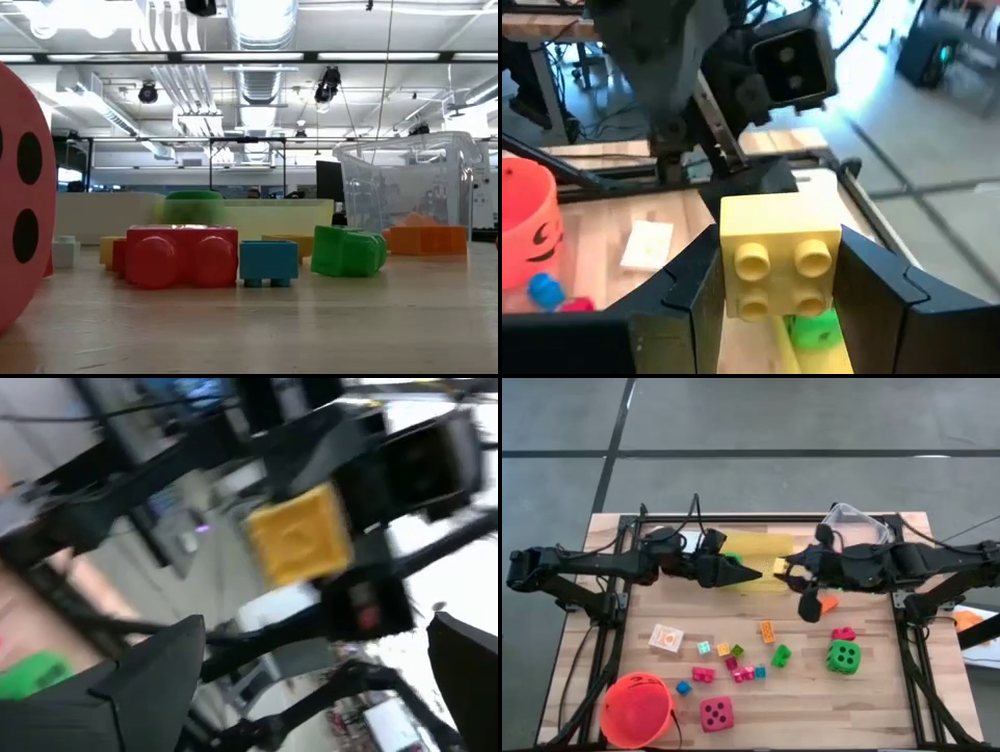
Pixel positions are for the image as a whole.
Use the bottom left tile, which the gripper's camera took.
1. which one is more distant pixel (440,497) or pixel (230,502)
pixel (230,502)
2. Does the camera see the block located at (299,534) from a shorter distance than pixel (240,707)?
yes
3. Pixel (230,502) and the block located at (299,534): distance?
545.5 cm
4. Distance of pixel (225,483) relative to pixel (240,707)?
403.0 cm
